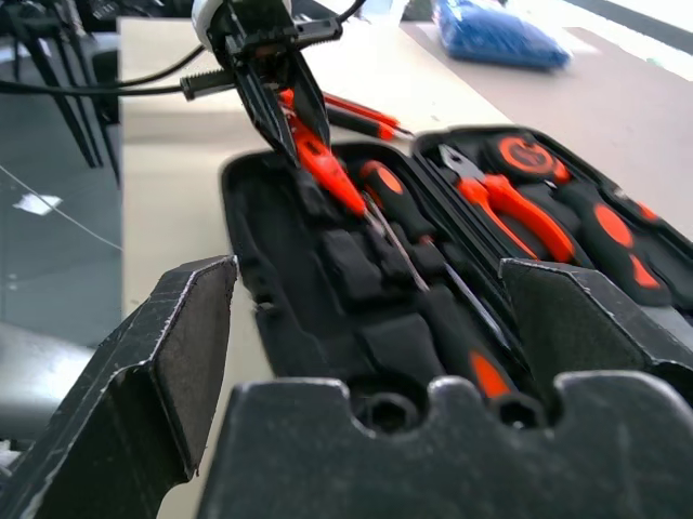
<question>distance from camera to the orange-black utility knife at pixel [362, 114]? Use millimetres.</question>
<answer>396 millimetres</answer>
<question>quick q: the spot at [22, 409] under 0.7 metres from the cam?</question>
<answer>yes</answer>
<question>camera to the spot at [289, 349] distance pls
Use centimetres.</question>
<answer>19.9 centimetres</answer>
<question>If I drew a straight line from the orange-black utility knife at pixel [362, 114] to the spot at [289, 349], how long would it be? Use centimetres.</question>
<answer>26.7 centimetres</answer>
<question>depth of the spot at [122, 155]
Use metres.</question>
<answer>0.333 metres</answer>
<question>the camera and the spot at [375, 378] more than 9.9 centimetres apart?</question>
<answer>yes</answer>
